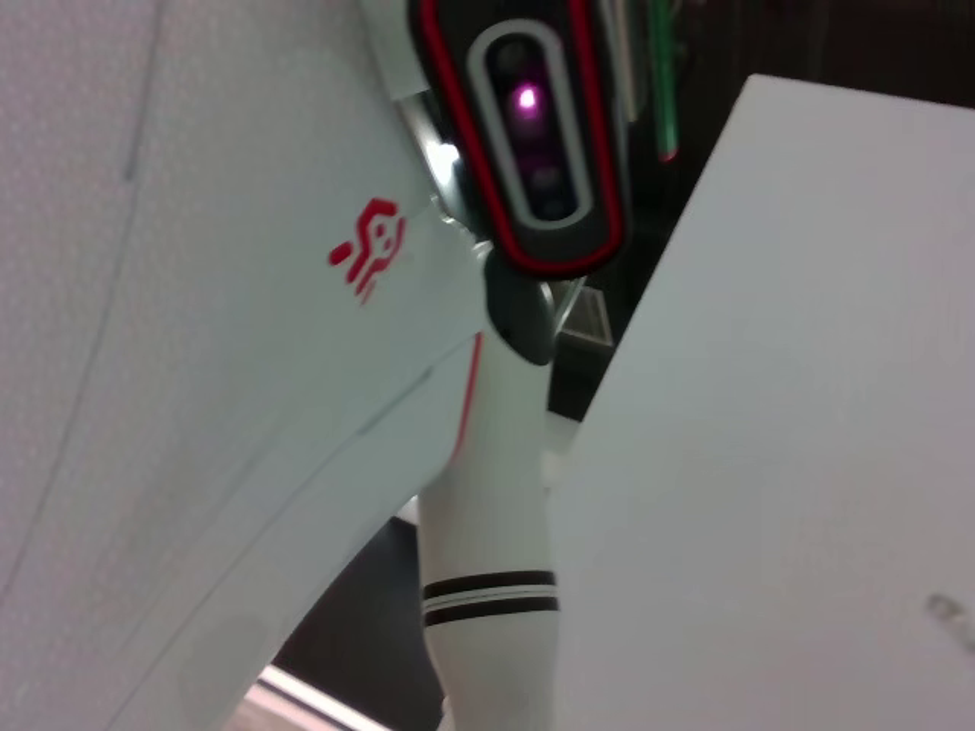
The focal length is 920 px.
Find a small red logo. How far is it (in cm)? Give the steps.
Position in the image: (381, 229)
Edge pixels: (346, 280), (398, 212)
Size in the image = √((398 - 346)² + (280 - 212)²) = 86 px
Physical size ≈ 2.6 cm
Depth = focal length × physical size / size in the image = 920 × 2.6 / 86 = 27.8 cm
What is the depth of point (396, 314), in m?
0.305
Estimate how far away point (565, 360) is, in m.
4.483
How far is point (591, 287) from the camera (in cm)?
416.7
